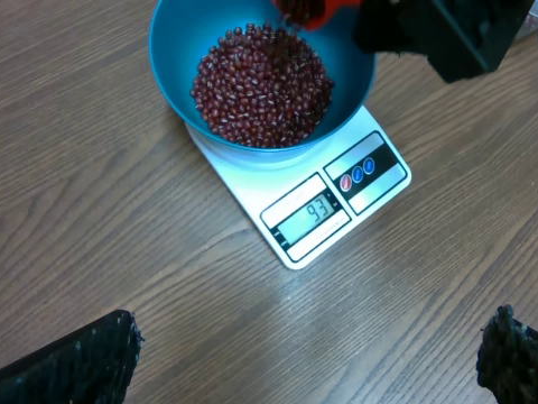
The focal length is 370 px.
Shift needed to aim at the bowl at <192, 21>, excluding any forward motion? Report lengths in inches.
Jog 4.0 inches to the left and 2.9 inches up.
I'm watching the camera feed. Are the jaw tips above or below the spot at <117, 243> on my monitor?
The jaw tips appear below the spot at <117, 243> in the camera image.
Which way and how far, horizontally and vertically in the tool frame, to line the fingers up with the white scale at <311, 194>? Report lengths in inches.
Aligning the claw with the white scale at <311, 194> in the gripper's frame takes 0.2 inches to the left and 2.6 inches down.
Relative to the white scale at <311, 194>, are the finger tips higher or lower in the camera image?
The finger tips are lower in the camera image.
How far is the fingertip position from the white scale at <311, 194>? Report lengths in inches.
It measures 9.4 inches.
